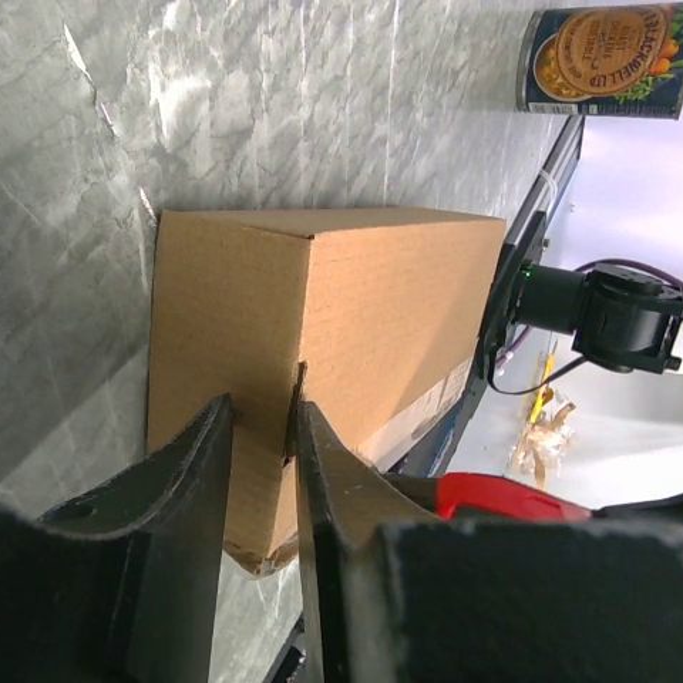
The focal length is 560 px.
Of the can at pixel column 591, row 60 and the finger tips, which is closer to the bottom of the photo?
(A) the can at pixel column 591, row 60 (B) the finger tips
(B)
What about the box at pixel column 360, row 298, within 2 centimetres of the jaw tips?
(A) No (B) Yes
(A)
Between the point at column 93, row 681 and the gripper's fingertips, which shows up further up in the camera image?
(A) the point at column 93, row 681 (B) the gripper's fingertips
(B)
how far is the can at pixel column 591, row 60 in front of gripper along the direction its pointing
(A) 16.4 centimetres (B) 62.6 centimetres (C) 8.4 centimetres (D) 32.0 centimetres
(D)
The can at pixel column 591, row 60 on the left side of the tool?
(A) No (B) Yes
(A)
